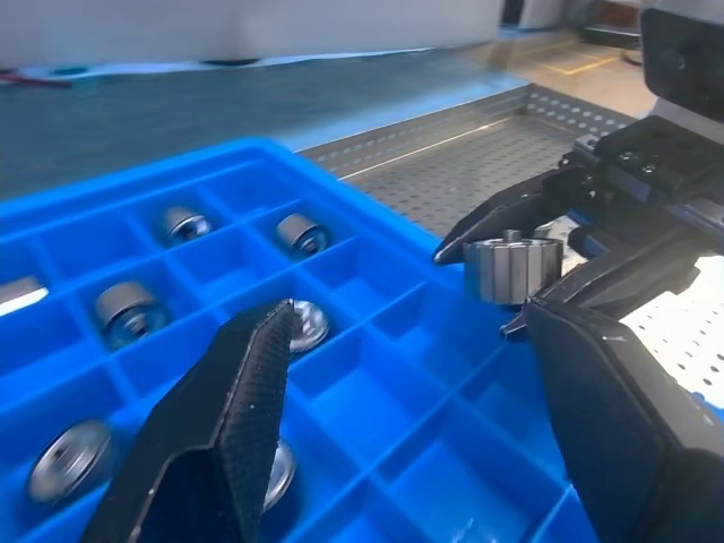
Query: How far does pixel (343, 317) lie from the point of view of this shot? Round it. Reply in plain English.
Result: 0.23 meters or so.
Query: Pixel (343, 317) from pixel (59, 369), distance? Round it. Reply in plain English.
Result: Somewhere around 0.14 meters.
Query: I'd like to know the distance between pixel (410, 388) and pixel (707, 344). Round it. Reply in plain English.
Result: Close to 0.21 meters.
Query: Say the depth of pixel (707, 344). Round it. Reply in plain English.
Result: The camera is 0.29 meters from pixel (707, 344).
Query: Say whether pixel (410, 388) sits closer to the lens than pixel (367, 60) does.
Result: Yes
